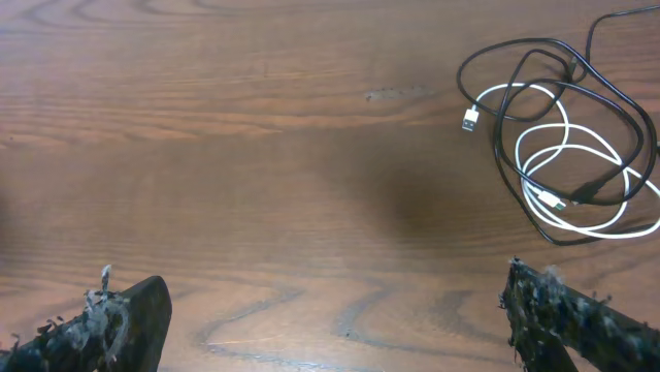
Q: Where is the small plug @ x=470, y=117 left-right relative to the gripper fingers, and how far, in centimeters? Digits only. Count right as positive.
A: 15.7
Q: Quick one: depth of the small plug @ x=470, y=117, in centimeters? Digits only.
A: 37.0
